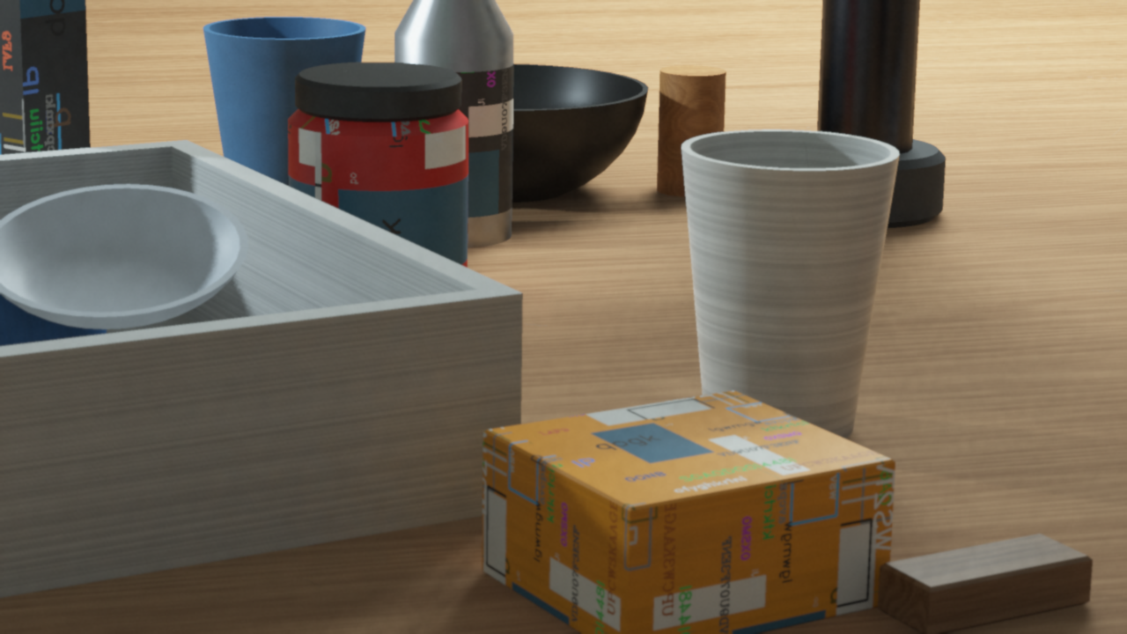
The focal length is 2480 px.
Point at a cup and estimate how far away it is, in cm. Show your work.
Location: (787, 264)
Endpoints: (691, 260), (875, 291)
Apparent size = √((875 − 691)² + (291 − 260)²) = 187 px
Real size ≈ 6.8 cm
Depth = focal length × real size ÷ apparent size = 2480 × 6.8 ÷ 187 = 90.2 cm
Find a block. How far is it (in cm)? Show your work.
Location: (984, 584)
Endpoints: (878, 605), (1092, 564)
Apparent size = √((1092 − 878)² + (605 − 564)²) = 218 px
Real size ≈ 6.7 cm
Depth = focal length × real size ÷ apparent size = 2480 × 6.7 ÷ 218 = 76.2 cm
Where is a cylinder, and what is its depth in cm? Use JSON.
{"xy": [686, 117], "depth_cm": 132.3}
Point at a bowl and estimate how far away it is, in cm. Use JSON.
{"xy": [118, 254], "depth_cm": 89.4}
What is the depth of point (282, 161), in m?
1.270
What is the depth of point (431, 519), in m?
0.817
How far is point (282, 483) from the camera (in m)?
0.787
